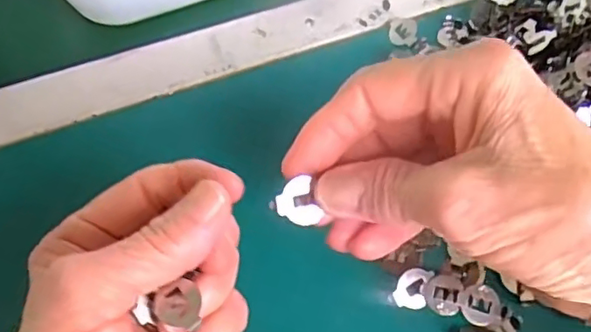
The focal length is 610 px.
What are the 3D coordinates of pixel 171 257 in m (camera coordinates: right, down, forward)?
(-0.041, 0.030, 0.201)

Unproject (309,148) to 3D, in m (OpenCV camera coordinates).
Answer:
(0.005, -0.006, 0.219)

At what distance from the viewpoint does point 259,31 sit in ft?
1.19

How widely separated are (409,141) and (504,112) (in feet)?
0.16

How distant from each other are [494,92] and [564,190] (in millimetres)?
36

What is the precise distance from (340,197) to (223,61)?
0.16m

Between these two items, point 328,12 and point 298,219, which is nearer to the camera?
point 298,219

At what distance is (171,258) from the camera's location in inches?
7.91

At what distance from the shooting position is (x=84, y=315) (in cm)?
18.9

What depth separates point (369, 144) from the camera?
228mm

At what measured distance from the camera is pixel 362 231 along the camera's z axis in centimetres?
22.5

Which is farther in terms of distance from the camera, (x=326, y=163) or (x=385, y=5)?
(x=385, y=5)

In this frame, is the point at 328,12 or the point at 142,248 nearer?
the point at 142,248

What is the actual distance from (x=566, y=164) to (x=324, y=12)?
22.9 cm

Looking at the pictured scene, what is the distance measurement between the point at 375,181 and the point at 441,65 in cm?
4.5

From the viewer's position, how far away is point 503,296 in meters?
0.26

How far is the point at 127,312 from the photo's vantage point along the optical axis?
0.649 feet

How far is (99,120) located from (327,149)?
17.2 cm

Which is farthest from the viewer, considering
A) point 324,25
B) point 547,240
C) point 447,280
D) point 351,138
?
point 324,25

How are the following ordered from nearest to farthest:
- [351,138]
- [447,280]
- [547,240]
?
1. [547,240]
2. [351,138]
3. [447,280]

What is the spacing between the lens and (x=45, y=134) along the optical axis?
0.34 meters

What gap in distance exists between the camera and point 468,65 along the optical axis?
0.19 metres

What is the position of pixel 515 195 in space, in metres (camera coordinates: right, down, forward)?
(0.062, 0.008, 0.171)
